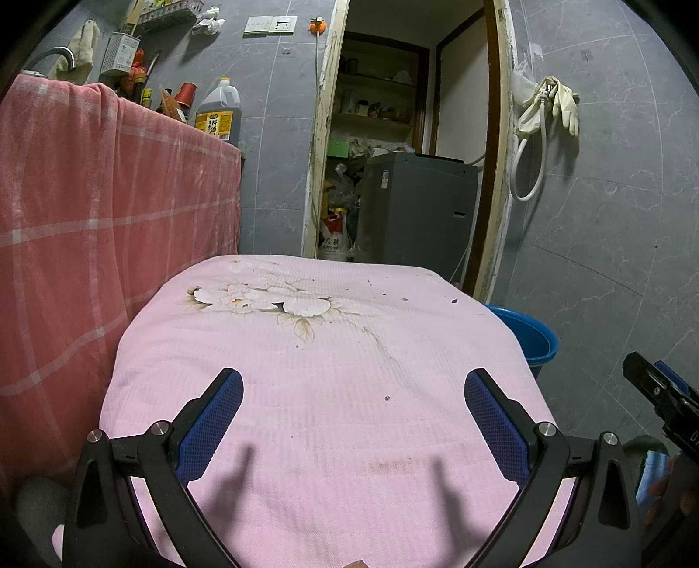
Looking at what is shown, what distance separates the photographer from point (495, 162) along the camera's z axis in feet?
2.863

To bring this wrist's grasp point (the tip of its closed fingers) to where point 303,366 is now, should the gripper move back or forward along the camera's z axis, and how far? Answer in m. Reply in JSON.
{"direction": "forward", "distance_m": 0.065}

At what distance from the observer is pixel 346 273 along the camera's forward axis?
0.446 m

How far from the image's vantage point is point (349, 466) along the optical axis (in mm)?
125

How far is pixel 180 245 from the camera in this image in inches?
14.83

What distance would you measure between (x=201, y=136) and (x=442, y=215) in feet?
3.778

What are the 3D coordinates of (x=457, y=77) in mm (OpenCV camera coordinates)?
(732, -1486, 1280)

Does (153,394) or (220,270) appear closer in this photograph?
(153,394)

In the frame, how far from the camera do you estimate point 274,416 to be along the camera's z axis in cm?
15.2

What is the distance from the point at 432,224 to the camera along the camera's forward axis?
1.260m

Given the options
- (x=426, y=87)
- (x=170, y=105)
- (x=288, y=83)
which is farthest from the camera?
(x=426, y=87)

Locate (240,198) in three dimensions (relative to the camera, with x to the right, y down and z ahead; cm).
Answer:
(-34.4, -29.6, 74.5)

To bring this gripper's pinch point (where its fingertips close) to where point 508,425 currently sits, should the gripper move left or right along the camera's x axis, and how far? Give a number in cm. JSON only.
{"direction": "right", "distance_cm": 5.1}

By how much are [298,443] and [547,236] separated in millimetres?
1036

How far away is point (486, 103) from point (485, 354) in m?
1.515

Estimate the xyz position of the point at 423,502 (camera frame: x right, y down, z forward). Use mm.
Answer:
(38, 109, 105)

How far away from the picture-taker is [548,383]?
732mm

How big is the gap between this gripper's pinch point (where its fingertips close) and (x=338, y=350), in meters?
0.088

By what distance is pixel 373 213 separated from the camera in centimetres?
139.3

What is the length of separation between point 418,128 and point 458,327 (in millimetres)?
2065

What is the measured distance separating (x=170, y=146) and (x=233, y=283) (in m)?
0.223

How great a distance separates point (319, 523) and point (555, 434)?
11.0cm

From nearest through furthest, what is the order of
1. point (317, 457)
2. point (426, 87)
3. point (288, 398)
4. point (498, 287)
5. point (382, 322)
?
point (317, 457)
point (288, 398)
point (382, 322)
point (498, 287)
point (426, 87)

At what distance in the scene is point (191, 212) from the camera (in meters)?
0.396

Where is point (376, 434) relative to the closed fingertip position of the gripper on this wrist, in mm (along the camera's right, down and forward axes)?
(16, 51, 15)

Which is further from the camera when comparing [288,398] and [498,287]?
[498,287]

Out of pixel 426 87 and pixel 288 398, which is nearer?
pixel 288 398
